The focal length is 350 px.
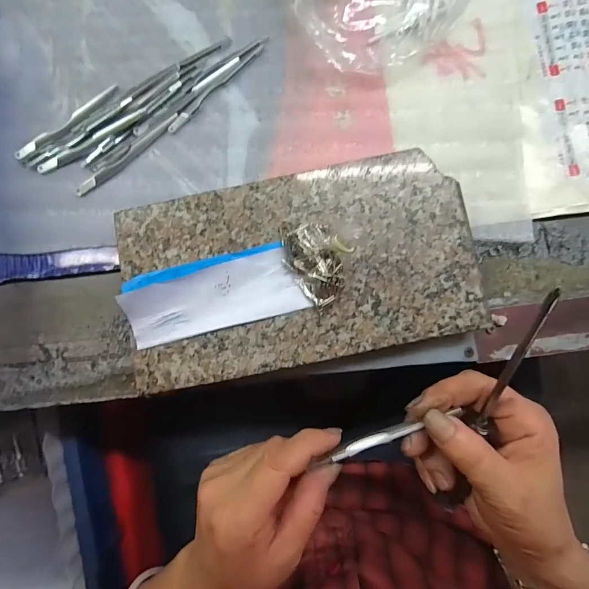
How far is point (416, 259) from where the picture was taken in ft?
0.791

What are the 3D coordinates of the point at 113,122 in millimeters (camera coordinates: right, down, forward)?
(-148, -141, 281)

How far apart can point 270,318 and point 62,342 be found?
176 mm

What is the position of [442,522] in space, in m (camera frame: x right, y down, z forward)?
(0.127, 0.196, 0.314)

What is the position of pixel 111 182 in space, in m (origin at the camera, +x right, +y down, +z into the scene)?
(-0.151, -0.093, 0.284)

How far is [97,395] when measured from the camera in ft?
0.905

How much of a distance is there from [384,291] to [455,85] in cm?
18.0

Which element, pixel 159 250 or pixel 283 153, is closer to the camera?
pixel 159 250

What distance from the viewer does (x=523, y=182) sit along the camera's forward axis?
0.268 m

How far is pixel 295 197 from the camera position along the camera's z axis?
0.248m

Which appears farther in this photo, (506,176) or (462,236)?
(506,176)

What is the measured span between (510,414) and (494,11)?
308 millimetres

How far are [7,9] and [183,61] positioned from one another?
0.170 m

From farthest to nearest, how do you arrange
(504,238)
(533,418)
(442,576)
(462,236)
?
(442,576) > (504,238) > (462,236) > (533,418)

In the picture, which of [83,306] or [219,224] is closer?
[219,224]

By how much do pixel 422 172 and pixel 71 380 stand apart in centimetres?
30.8

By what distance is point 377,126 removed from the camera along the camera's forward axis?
0.278 m

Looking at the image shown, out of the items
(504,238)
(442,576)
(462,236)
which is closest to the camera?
(462,236)

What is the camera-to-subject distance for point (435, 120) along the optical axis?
27.6cm

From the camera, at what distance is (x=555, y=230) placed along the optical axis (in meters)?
0.270

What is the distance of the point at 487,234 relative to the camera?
0.862 ft

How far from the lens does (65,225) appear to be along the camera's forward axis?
0.283 meters

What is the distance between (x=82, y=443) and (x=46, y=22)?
43.0cm
